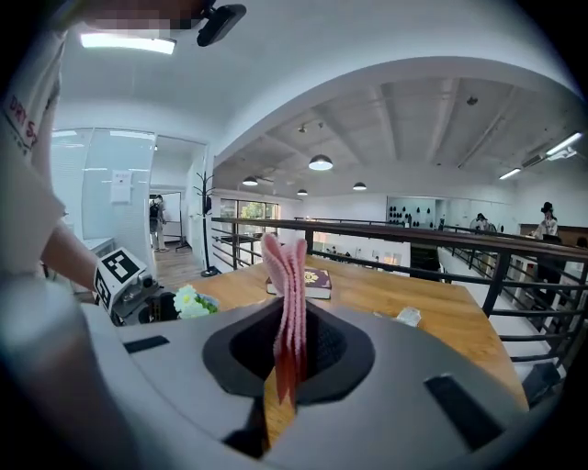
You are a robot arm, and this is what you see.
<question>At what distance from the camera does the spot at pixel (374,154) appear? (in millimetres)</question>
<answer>approx. 4238 mm</answer>
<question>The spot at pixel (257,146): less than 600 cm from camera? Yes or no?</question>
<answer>yes</answer>
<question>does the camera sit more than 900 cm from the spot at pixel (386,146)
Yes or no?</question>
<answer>no</answer>
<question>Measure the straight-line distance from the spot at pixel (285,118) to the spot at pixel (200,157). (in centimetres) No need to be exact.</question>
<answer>approx. 193 cm</answer>
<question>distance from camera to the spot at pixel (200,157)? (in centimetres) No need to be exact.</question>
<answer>approx. 218 cm</answer>
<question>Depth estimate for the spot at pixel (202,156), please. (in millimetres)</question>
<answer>approx. 2114 mm</answer>
